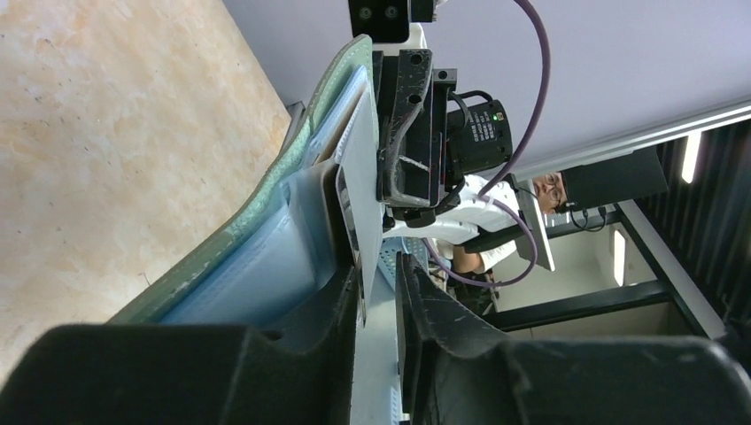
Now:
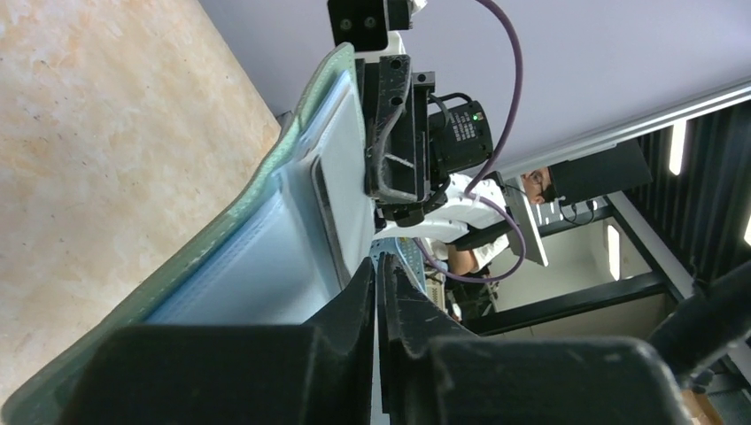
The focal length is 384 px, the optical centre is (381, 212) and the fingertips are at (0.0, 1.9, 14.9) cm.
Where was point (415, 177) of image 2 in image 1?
[429, 181]
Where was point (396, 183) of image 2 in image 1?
[408, 187]
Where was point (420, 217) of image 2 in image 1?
[431, 218]
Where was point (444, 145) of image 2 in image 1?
[461, 145]
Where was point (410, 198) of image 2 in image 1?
[423, 203]
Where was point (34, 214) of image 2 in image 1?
[32, 201]
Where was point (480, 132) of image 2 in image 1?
[499, 133]
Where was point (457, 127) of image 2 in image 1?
[475, 127]
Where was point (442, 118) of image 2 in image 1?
[461, 117]
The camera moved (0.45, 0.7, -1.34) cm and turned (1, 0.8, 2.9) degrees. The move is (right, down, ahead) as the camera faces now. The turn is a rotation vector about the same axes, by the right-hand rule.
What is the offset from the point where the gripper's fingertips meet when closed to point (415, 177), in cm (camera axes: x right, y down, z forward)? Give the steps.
Match in image 1: (429, 181)
Lens distortion: small
With the camera's turn undone = (429, 181) rotated by (-1, -0.8, -2.9) degrees = (422, 186)
Disparity in y = 186 - 177 = 9 px, too small to triangulate
Estimated depth ~ 25.8 cm
Right of the camera = (x - centre x) * depth / focal length = (415 - 381) * 25.8 / 384 = 2.3 cm
Down from the camera = (y - centre y) * depth / focal length = (177 - 212) * 25.8 / 384 = -2.4 cm
Offset = (right, down, depth) - fingertips = (2.3, -2.4, 25.8) - (0.0, 1.9, 14.9) = (2.3, -4.3, 10.9) cm
Would the fingertips close on that exact spot? no
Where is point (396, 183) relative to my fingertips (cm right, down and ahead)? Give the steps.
Match in image 1: (408, 187)
Lens distortion: small
With the camera's turn undone = (408, 187) rotated by (-1, -0.8, -2.9) degrees = (401, 193)
Disparity in y = 193 - 183 = 10 px
Pixels from centre = 193 - 212 = -19 px
Depth = (focal length * move down - pixels from centre * move ahead) / disparity = (384 * 0.7 - (-19) * (-1.34)) / 10 = (268.8 - 25.46) / 10 = 243.34 / 10 = 24.3 cm
Right of the camera = (x - centre x) * depth / focal length = (396 - 381) * 24.3 / 384 = 0.9 cm
Down from the camera = (y - centre y) * depth / focal length = (183 - 212) * 24.3 / 384 = -1.8 cm
Offset = (right, down, depth) - fingertips = (0.9, -1.8, 24.3) - (0.0, 1.9, 14.9) = (0.9, -3.7, 9.4) cm
Would the fingertips close on that exact spot? no
